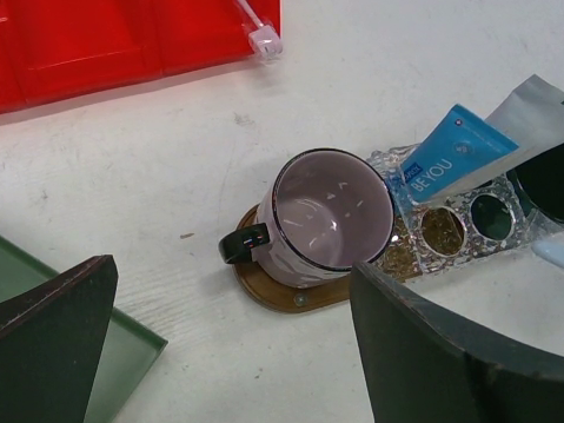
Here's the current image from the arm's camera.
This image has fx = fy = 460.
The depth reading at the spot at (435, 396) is 8.3 cm.
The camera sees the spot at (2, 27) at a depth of 33.6 cm.
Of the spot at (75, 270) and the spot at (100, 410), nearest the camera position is the spot at (75, 270).
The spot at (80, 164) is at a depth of 39.4 cm.
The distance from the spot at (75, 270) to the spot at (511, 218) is 33.1 cm.
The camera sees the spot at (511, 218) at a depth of 36.3 cm.
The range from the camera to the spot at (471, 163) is 31.3 cm.
